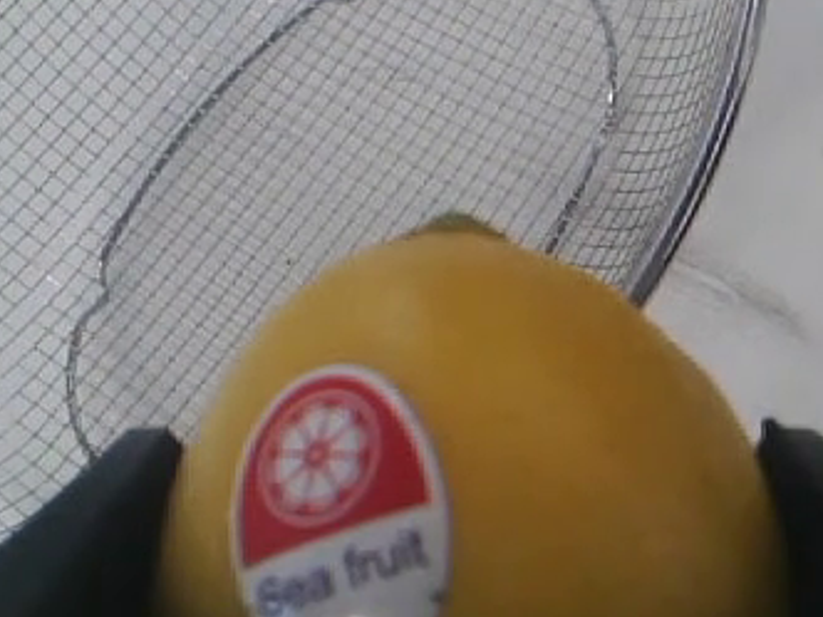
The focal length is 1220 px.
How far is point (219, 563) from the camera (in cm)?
9.6
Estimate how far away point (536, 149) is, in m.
0.37
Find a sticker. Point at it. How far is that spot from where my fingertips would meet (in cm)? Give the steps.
Where the fingertips would meet: pixel (471, 515), depth ≈ 12.0 cm
Sticker: pixel (340, 499), depth ≈ 9.5 cm
Forward = object depth - fingertip depth = 9.5 - 12.0 = -2.5 cm
Right of the fingertips ≈ -1.0 cm
Down from the fingertips ≈ -0.8 cm
Distance = sqrt(forward^2 + right^2 + down^2) = sqrt((-2.5)^2 + (-1.0)^2 + (-0.8)^2) = 2.8 cm
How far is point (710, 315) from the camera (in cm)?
34.2
